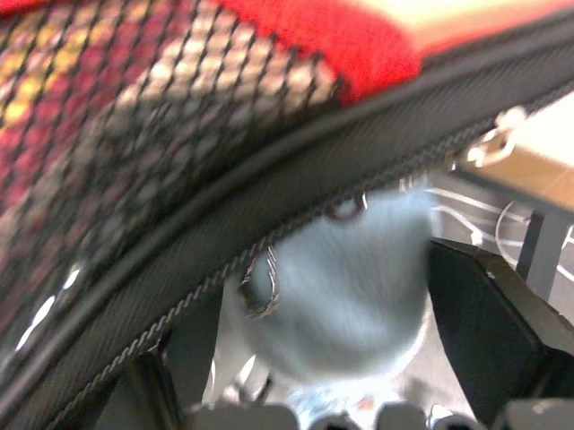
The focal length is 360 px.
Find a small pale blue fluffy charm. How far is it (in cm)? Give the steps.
Location: (343, 281)
Edges: (257, 356), (427, 252)
Size in pixels = √((427 - 257)² + (356 - 252)²) = 199 px
Real size ≈ 5.2 cm
Depth = focal length · real size / size in pixels = 360 · 5.2 / 199 = 9.4 cm
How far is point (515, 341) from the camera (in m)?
0.064
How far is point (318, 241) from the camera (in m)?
0.086
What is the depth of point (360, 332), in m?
0.091
